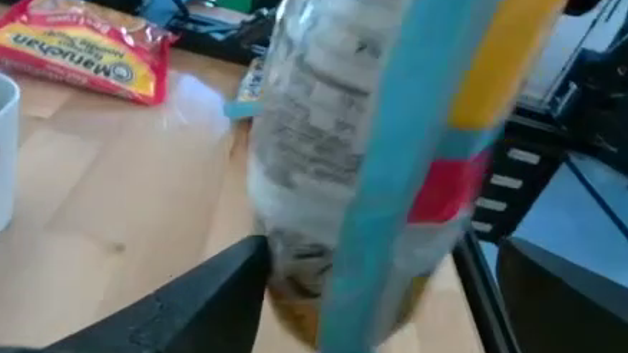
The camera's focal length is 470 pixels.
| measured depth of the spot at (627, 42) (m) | 0.545 |
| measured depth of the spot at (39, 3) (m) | 0.440 |
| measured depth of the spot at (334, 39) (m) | 0.074 |
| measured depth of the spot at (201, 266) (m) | 0.088 |
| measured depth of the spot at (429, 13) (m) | 0.065 |
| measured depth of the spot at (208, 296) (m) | 0.074 |
